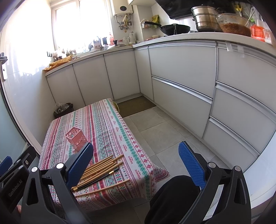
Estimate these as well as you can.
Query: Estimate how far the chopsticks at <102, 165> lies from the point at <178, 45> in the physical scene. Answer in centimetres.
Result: Around 82 cm, point to point.
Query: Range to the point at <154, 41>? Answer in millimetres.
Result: Around 761 mm.
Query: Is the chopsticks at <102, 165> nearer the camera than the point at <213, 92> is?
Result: yes
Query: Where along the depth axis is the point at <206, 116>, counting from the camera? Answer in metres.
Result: Approximately 0.59 m.
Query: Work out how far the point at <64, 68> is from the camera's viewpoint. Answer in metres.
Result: 1.00 m from the camera.
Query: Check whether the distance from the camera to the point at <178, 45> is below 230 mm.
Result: no
